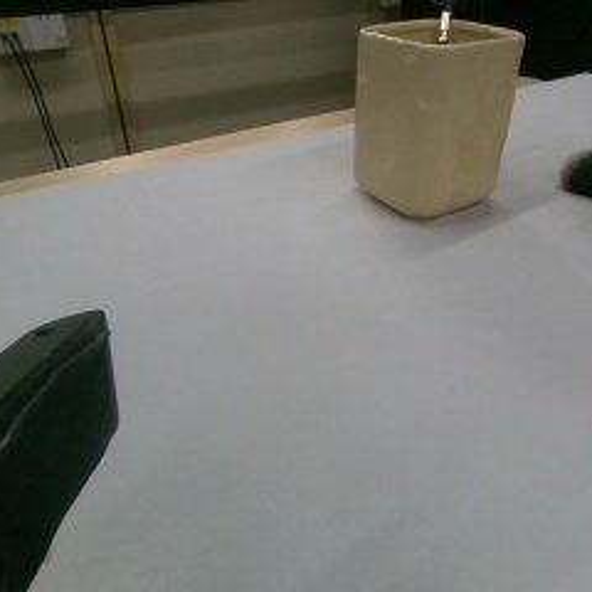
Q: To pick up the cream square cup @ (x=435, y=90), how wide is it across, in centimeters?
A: 10
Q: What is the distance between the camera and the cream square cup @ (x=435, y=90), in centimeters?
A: 30
